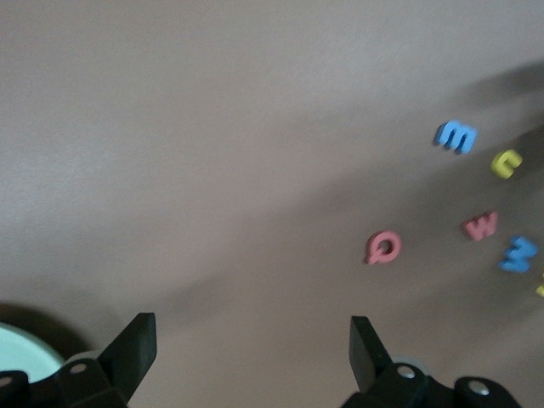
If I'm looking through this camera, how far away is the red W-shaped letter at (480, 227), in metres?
~0.353 m.
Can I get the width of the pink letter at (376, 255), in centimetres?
~3.6 cm.
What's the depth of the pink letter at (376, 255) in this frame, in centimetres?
~34.0 cm.
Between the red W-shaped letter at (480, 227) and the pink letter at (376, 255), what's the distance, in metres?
~0.121 m.
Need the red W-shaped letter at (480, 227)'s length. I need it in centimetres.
~3.5 cm.
